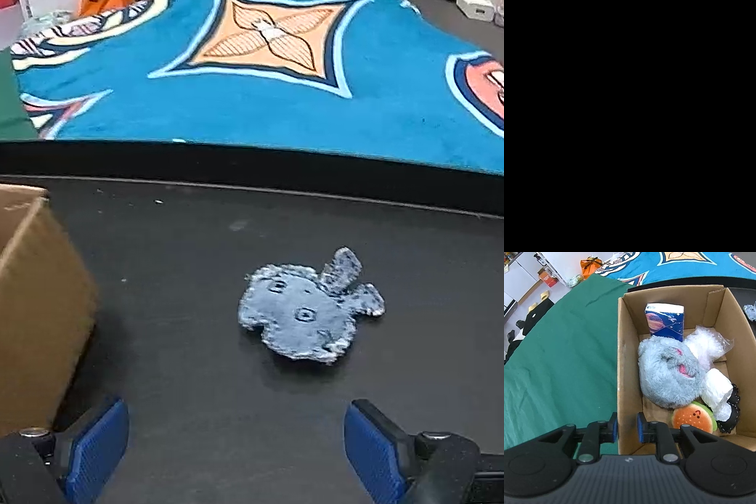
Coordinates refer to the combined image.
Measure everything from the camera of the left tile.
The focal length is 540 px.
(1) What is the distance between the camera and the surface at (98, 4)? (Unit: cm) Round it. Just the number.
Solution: 127
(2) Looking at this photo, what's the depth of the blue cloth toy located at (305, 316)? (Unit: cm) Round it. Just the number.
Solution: 26
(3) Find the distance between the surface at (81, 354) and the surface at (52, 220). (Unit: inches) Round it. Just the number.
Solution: 3
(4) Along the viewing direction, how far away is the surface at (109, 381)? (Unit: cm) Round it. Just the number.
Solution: 27
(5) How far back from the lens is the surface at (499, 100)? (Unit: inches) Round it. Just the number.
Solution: 16
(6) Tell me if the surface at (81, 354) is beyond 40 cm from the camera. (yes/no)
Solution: No
